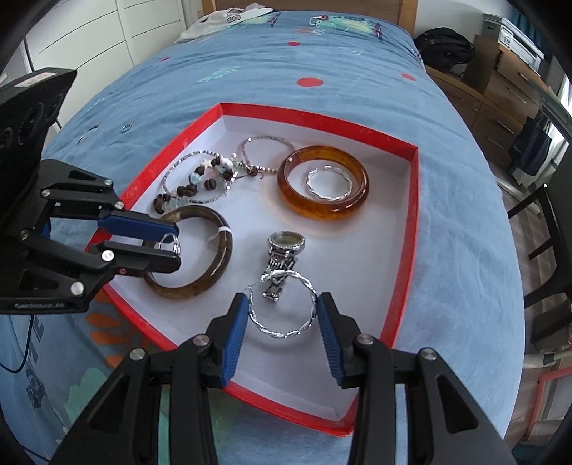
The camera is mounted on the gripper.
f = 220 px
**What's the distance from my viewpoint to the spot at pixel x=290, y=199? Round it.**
16 cm.

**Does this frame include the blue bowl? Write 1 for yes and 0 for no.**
0

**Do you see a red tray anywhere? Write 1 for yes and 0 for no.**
1

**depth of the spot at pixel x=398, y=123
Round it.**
22 cm.

